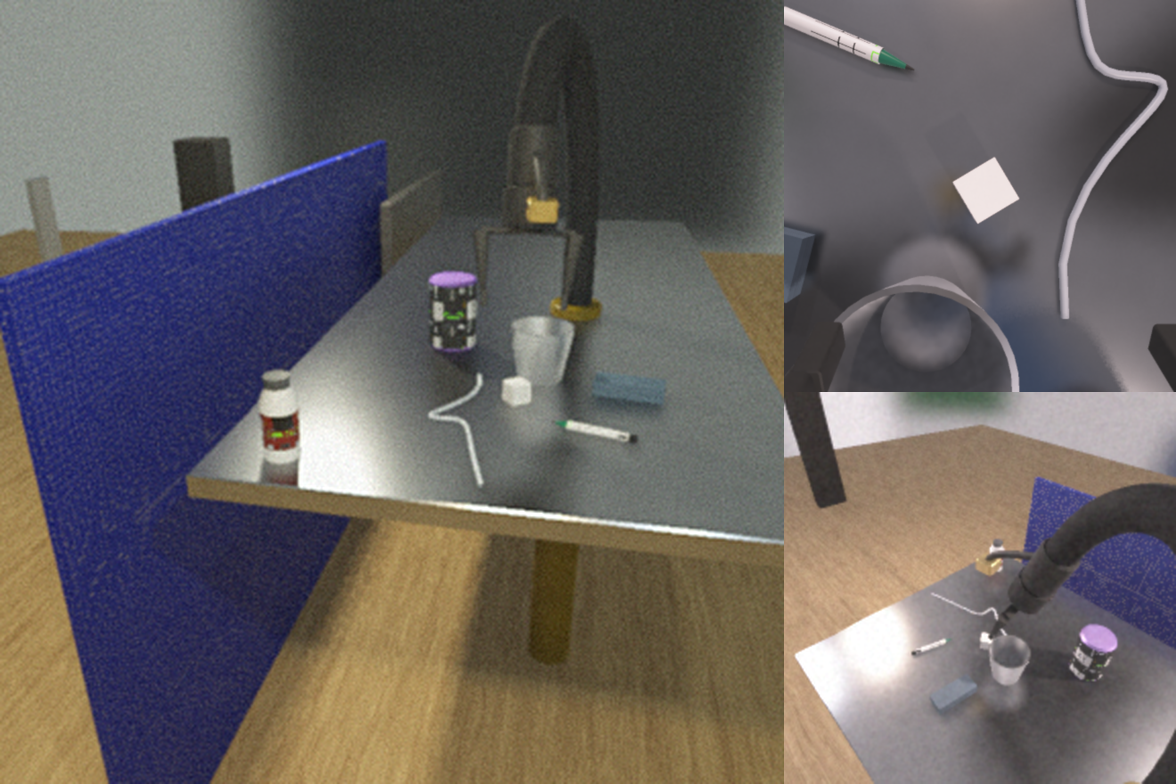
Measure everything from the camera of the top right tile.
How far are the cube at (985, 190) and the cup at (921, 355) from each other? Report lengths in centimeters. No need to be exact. About 11 cm
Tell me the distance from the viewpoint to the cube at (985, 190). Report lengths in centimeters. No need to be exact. About 21 cm
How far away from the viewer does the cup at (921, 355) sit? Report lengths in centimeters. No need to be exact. About 23 cm
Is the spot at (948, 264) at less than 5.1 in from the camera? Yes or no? No
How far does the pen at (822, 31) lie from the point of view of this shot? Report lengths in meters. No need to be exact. About 0.22 m
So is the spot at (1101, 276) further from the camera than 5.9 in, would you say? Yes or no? Yes
